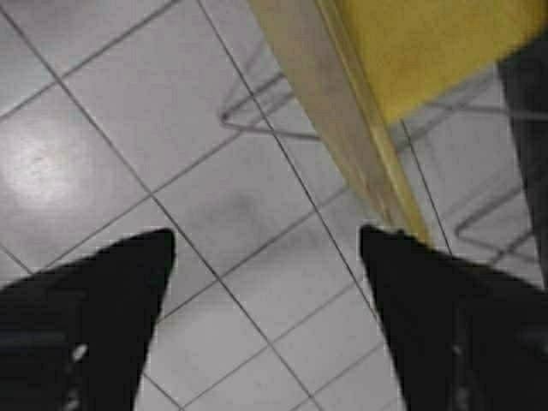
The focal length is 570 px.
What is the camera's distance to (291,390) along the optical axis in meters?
1.51

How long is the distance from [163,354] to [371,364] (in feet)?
1.83

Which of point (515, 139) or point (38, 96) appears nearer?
point (38, 96)

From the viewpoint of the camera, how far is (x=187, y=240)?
123.9cm

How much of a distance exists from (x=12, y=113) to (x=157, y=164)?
27.2 centimetres

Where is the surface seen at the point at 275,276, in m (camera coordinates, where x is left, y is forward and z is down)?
(0.000, 1.323, 0.129)

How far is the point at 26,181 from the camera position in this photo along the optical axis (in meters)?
1.05

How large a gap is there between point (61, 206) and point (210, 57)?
0.40 m

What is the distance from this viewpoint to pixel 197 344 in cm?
136.8

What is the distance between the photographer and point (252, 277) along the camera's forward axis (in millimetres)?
1306

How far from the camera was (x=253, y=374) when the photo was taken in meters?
1.45

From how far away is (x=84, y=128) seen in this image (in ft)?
3.42

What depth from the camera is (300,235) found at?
4.170 ft

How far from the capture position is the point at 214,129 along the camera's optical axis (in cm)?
113.1

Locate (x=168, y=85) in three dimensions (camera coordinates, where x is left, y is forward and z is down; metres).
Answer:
(0.198, 1.053, -0.253)

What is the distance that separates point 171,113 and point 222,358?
2.108 ft

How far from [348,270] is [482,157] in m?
0.42

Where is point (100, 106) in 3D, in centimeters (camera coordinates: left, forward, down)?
(31.6, 102.9, -20.9)

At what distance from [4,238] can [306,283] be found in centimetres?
65.6

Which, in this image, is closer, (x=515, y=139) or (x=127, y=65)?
(x=127, y=65)

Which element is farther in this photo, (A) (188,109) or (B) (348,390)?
(B) (348,390)
